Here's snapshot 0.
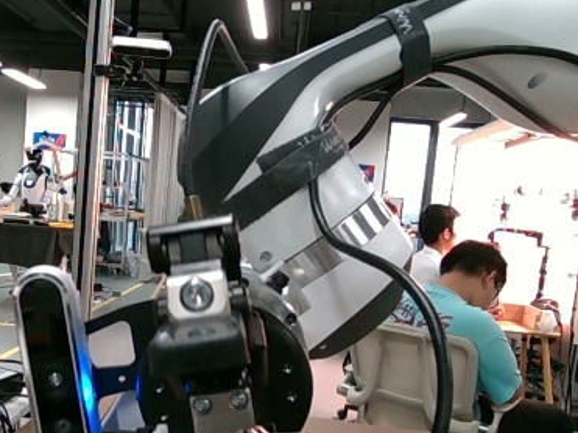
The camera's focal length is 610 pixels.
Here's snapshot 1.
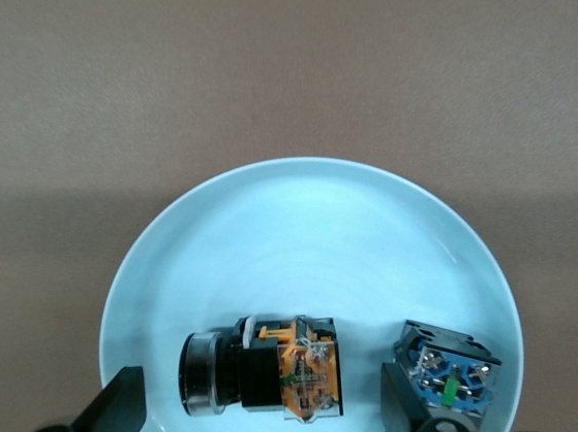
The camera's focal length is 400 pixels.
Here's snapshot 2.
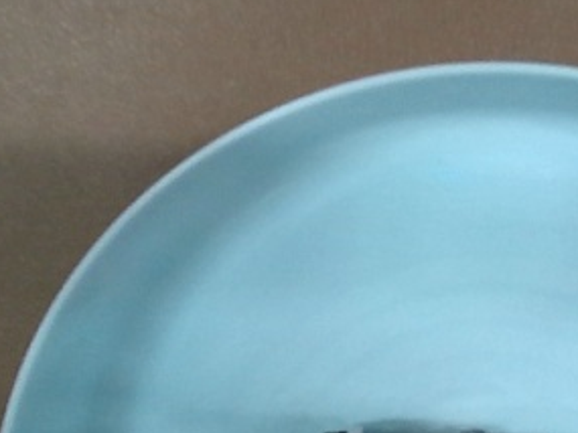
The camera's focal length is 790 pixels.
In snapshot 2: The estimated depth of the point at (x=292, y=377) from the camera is 0.16 m.
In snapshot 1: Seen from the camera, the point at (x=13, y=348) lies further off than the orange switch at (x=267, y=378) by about 0.04 m.
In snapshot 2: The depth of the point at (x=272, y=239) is 0.15 m.
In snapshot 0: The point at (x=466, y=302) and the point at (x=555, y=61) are 1.97 m apart.
